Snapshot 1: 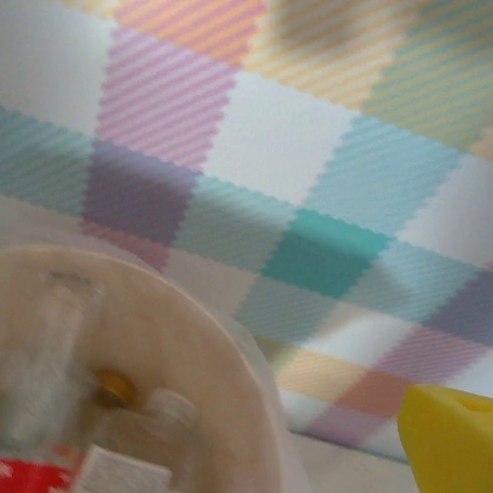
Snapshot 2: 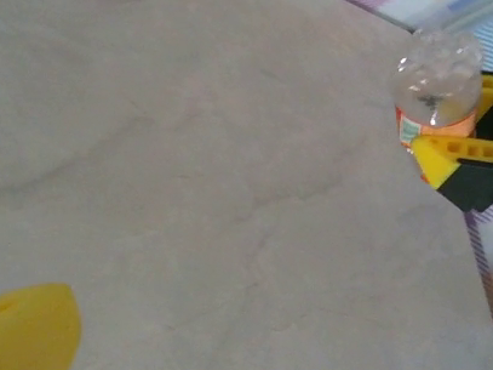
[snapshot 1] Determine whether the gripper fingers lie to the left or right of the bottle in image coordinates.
right
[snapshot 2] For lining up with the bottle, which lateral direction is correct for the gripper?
right
